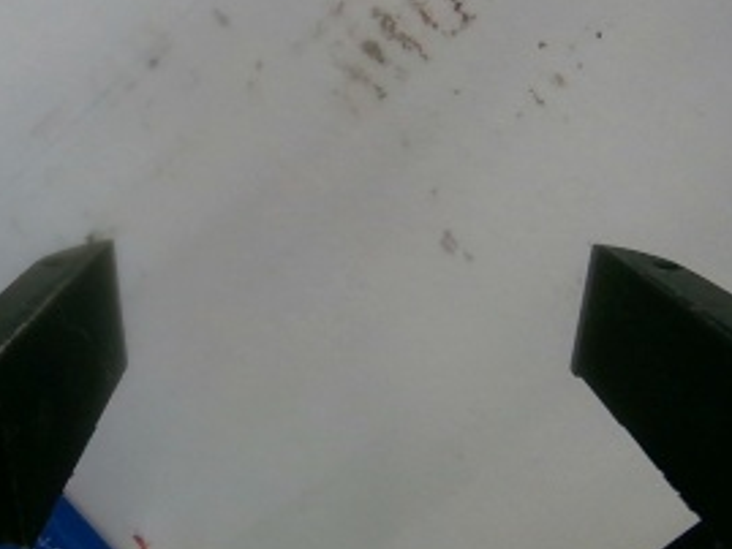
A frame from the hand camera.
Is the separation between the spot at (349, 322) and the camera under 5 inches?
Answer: No.
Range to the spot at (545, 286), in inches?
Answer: 9.8 inches.
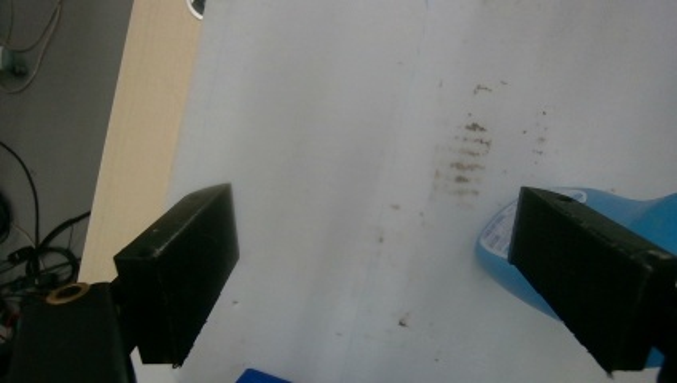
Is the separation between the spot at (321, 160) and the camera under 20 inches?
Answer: Yes.
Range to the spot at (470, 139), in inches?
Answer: 11.6 inches.
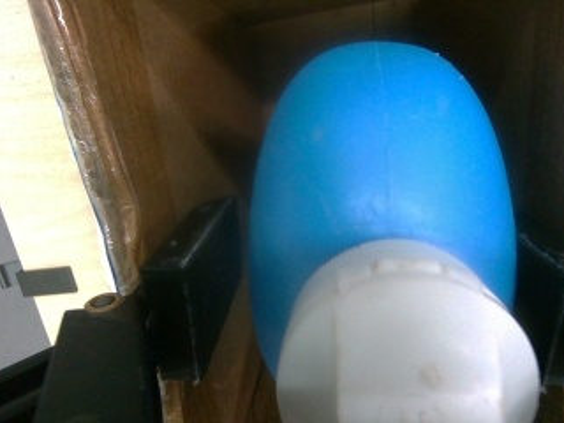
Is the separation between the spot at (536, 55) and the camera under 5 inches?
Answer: Yes.
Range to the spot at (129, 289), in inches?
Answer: 2.8 inches.
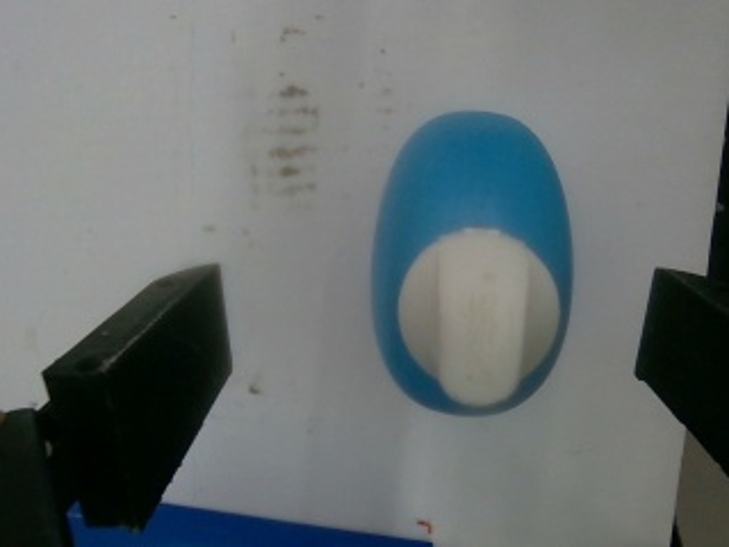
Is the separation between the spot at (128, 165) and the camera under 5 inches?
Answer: No.
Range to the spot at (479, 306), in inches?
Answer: 3.7 inches.
